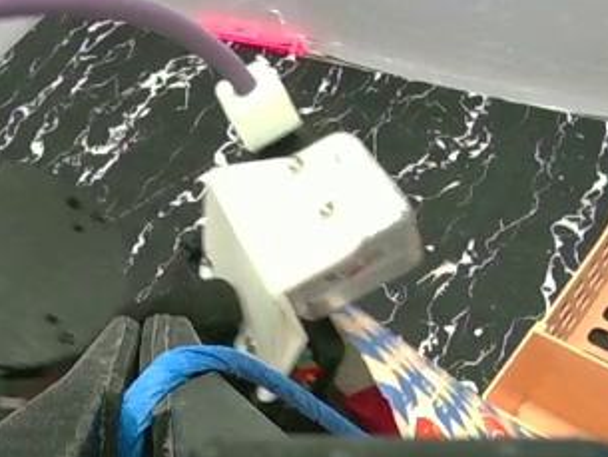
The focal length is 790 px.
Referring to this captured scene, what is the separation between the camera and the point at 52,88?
91.2 centimetres

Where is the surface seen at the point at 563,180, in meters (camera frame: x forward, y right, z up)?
(0.707, 0.218, 0.041)

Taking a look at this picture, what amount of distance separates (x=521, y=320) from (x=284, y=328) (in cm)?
42.9

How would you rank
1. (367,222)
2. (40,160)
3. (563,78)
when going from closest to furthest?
(367,222), (563,78), (40,160)

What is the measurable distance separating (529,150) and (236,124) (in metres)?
0.546

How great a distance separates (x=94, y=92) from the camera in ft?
2.934

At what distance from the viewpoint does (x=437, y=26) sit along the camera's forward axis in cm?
79.5

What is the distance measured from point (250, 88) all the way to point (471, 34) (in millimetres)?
596

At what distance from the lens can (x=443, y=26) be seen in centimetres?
79.1

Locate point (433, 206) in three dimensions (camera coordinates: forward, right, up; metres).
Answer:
(0.707, 0.110, 0.019)

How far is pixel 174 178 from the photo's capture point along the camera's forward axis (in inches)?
30.62

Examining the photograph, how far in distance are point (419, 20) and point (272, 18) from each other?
180 millimetres

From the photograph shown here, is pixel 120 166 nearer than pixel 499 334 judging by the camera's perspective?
No

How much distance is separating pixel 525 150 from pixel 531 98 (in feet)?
0.222

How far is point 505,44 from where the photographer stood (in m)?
0.772

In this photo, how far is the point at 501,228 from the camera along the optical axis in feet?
2.239

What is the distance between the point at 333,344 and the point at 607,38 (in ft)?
1.841

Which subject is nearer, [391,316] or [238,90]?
[238,90]

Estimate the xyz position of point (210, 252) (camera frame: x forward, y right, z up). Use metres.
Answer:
(0.258, -0.031, -0.008)

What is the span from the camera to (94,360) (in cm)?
12.0

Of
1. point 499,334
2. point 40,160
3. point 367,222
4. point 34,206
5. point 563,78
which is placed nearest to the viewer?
point 34,206

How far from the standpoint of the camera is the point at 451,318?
0.631 m

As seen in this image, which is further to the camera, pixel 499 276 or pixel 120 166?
pixel 120 166
